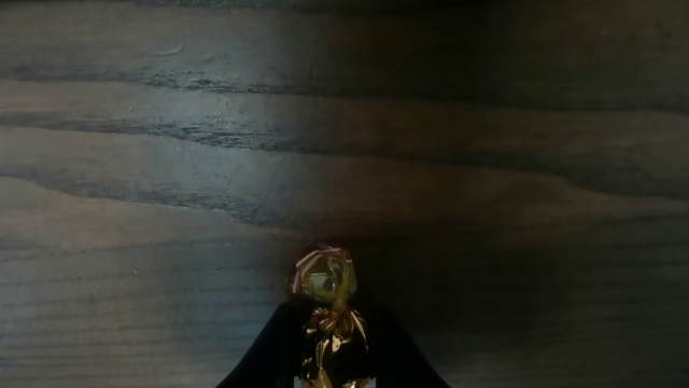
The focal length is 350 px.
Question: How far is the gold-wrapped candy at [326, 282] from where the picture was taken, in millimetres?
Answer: It's about 89 millimetres away.

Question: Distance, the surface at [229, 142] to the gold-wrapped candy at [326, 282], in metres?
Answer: roughly 0.042 metres

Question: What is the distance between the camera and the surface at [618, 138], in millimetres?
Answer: That's 84 millimetres.

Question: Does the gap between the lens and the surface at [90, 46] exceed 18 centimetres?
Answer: Nope.

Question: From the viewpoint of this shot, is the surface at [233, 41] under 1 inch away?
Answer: Nope.

